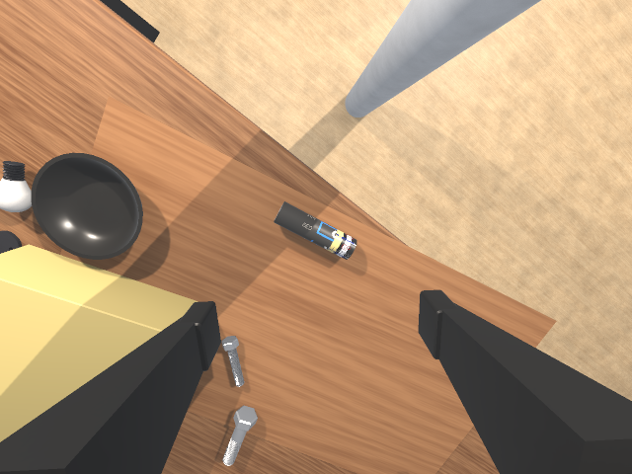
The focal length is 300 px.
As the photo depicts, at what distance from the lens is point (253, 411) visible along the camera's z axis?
0.948 ft

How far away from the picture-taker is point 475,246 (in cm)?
113.5

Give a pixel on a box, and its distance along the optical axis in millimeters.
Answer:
(67, 327), 210 millimeters

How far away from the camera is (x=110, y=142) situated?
22.6 cm

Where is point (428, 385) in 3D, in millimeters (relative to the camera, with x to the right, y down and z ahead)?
(108, 143, 291)

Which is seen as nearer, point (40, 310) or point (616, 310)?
point (40, 310)

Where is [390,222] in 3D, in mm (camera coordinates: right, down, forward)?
(271, -52, 1103)

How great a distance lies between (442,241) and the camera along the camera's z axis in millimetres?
1127

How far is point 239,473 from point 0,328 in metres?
0.25

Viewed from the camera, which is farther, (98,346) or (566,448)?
(98,346)

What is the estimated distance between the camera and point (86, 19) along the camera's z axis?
0.676 feet

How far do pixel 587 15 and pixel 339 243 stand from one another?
1.29 m

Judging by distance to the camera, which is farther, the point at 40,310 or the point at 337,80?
the point at 337,80

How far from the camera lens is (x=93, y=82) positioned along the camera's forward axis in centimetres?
21.7

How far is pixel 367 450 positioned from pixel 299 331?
0.511 ft

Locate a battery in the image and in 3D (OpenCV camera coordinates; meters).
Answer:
[315, 231], at (0.000, -0.004, 0.229)

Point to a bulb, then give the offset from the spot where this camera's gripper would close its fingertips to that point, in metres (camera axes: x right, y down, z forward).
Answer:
[14, 188], offset (-0.218, -0.063, 0.112)

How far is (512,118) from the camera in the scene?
3.337 ft

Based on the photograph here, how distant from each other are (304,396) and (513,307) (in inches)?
8.20

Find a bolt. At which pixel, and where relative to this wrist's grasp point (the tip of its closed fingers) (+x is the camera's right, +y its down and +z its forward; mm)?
(234,358), offset (-73, 79, 161)

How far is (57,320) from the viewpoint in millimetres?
209

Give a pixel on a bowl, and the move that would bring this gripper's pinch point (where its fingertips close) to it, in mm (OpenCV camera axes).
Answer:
[87, 205], offset (-177, -52, 128)
